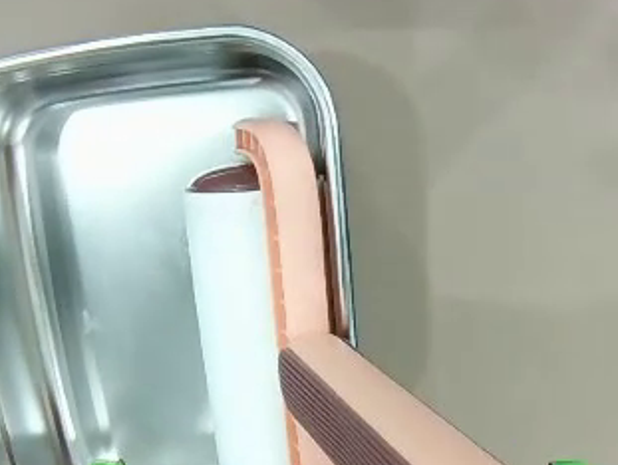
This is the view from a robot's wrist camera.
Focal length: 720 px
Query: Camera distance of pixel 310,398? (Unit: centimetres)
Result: 17.3 centimetres
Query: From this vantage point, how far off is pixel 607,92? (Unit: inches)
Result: 9.3 inches
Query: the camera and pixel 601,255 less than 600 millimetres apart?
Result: yes
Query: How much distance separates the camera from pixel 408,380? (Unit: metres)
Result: 0.260 metres
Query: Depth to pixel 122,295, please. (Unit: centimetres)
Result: 25.9 centimetres
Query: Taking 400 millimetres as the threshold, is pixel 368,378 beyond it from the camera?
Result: no
